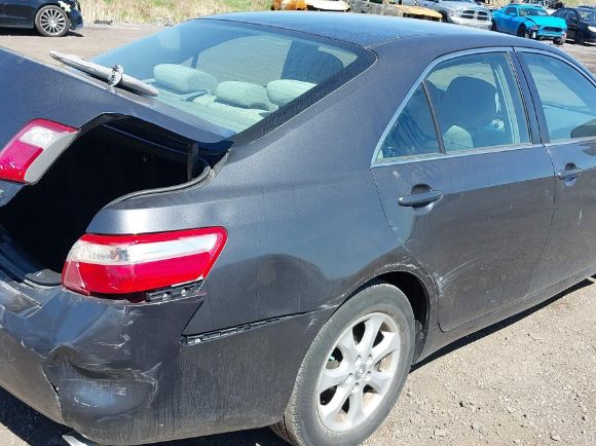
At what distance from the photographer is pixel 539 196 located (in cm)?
373

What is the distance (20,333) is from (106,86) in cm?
88

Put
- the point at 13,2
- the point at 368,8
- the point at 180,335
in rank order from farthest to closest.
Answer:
the point at 368,8 → the point at 13,2 → the point at 180,335

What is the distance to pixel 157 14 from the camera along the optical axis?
25.2 m

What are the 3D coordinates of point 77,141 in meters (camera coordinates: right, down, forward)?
(-0.99, -0.37, 3.34)

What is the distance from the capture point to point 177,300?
236 cm

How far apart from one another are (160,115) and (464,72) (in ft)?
5.62

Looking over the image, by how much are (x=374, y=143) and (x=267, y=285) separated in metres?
0.78

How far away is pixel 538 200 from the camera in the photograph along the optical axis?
3729mm

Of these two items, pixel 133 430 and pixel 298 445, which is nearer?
pixel 133 430

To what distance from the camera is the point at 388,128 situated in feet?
9.90

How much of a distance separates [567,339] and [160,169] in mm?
2702

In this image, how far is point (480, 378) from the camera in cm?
385

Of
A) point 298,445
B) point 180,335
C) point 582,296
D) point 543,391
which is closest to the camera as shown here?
point 180,335

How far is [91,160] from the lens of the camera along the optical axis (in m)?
3.32

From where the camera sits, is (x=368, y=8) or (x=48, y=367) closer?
(x=48, y=367)

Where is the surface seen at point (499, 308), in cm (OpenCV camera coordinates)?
(103, 44, 379)

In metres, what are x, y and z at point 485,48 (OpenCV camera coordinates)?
(0.92, -0.85, 3.65)

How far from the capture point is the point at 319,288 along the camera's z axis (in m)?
2.69

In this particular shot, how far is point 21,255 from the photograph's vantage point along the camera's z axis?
285cm

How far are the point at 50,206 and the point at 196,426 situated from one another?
1.34 metres

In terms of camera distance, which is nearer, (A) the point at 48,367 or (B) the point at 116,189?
(A) the point at 48,367

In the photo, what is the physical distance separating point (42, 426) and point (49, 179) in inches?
43.5
